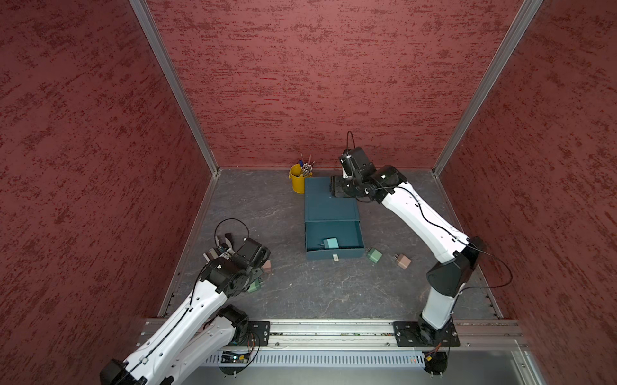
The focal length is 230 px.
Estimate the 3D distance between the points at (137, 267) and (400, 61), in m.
1.128
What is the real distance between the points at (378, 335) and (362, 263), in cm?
24.0
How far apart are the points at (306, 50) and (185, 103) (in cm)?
53.6
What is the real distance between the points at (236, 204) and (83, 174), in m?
0.574
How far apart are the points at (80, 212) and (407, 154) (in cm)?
123.7
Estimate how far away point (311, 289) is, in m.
0.850
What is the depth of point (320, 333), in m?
0.768
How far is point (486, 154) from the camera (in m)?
0.920
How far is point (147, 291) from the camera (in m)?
0.781
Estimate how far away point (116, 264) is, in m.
0.661
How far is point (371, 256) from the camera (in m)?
0.911
